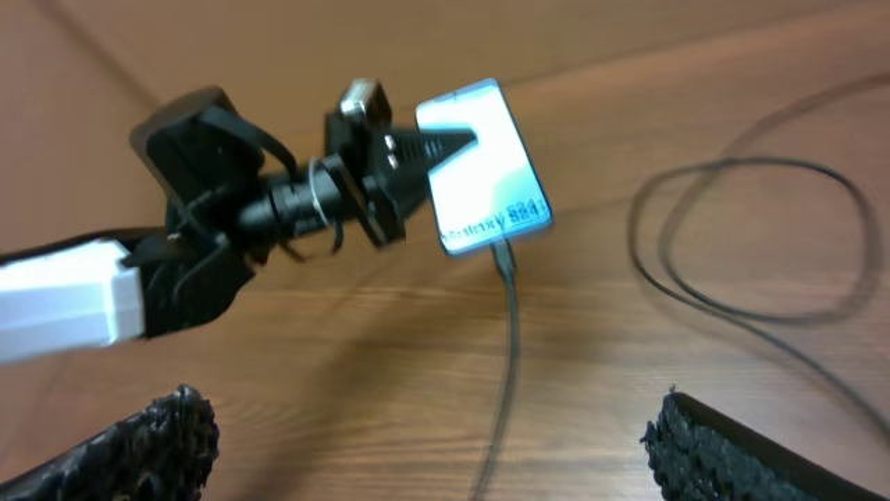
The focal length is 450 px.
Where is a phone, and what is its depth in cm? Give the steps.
Pixel: (490, 199)
Opposite edges: (430, 179), (525, 150)
Size in pixels = √((525 − 430)² + (179 − 150)²) = 99 px
Physical size ≈ 7.0 cm
Depth = focal length × physical size / size in pixels = 450 × 7.0 / 99 = 31.8 cm
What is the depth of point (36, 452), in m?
0.73
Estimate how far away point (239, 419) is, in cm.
58.2
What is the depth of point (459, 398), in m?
0.47
